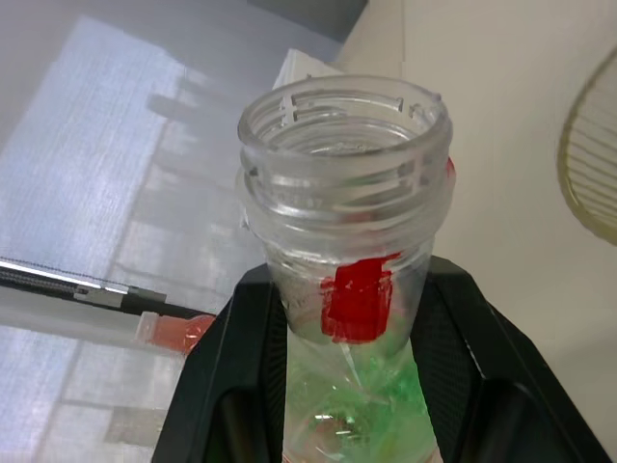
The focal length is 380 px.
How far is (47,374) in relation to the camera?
60.4 centimetres

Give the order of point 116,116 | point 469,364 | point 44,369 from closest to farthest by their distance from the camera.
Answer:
point 469,364 → point 44,369 → point 116,116

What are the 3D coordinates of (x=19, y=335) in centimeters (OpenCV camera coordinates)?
(-46.6, 16.9, 60.9)

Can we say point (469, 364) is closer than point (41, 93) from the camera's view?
Yes

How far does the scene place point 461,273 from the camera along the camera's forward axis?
76 millimetres

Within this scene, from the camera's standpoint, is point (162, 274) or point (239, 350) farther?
point (162, 274)

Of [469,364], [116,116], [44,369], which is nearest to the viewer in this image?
[469,364]

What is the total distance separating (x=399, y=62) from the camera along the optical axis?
1.605 ft

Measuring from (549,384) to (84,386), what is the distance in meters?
0.722

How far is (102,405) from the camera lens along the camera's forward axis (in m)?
0.613

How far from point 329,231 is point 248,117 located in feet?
0.095

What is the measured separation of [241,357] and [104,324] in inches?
27.68

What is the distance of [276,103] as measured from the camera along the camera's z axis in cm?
7.7

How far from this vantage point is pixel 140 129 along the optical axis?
2.633ft

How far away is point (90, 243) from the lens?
0.704m

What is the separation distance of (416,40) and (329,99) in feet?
1.476

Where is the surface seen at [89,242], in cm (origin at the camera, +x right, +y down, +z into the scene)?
(-40.6, 2.2, 70.4)

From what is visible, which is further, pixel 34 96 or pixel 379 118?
pixel 34 96

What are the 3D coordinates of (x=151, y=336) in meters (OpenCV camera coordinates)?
(-0.184, 0.124, 0.448)

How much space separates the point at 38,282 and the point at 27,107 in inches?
13.82

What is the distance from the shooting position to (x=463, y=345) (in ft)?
0.203

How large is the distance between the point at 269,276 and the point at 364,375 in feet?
0.106

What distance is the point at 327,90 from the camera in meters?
0.077
